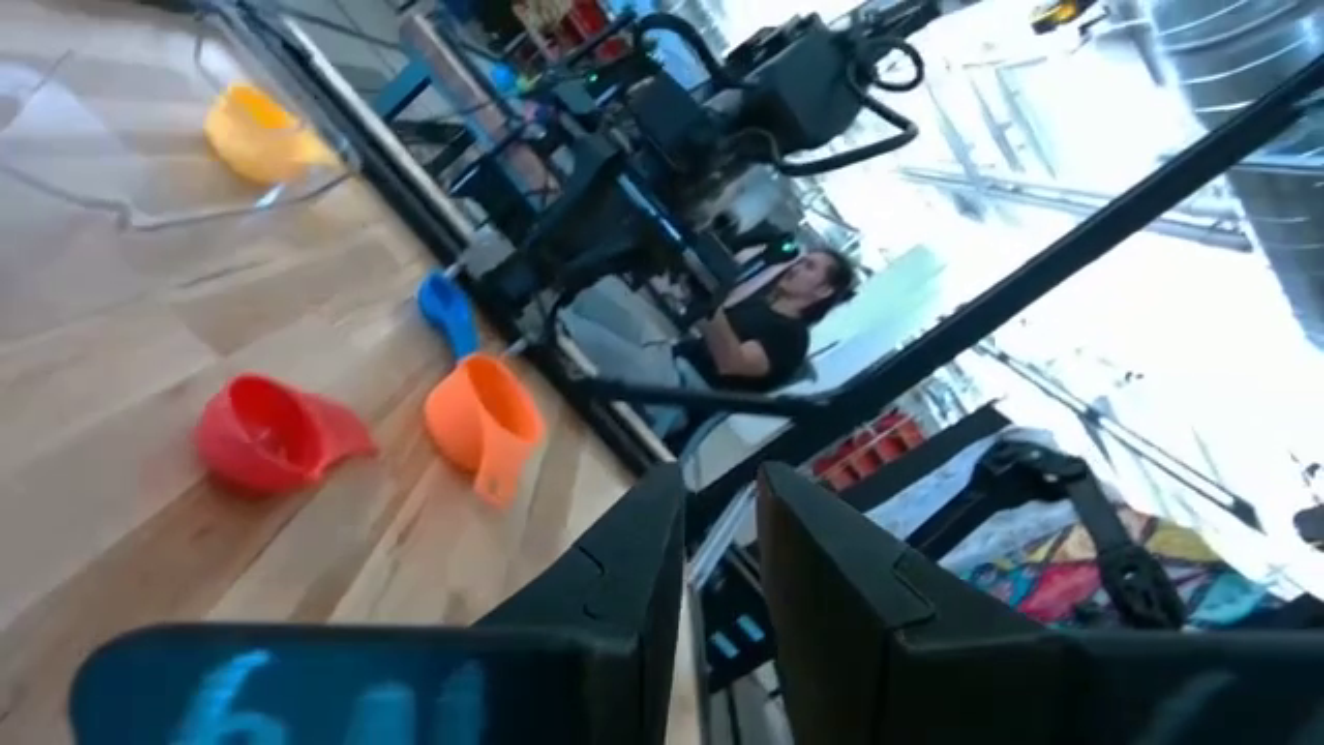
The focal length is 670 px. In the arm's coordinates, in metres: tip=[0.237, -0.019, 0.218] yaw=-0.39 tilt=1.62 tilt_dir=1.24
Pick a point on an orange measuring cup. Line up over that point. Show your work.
Orange measuring cup: at (480, 410)
Going straight down, the gripper lands: below the image
Gap right in the image ~ -0.011 m
Gap up in the image ~ 0.356 m
Image right, in the arm's axes = (cos(yaw), sin(yaw)) = (cos(-0.39), sin(-0.39)) = (0.925, -0.380)
Image up, in the arm's axes = (-sin(yaw), cos(yaw)) = (0.380, 0.925)
Move = gap right * image right + gap up * image up = -0.011 * (0.925, -0.380) + 0.356 * (0.380, 0.925) = (0.125, 0.333) m
Goal = tip + move = (0.237, -0.019) + (0.125, 0.333) = (0.362, 0.314) m
Length of the move = sqrt(0.125**2 + 0.333**2) = 0.356 m
Lined up before the move (within 0.02 m)? 0.356 >= 0.02, so no
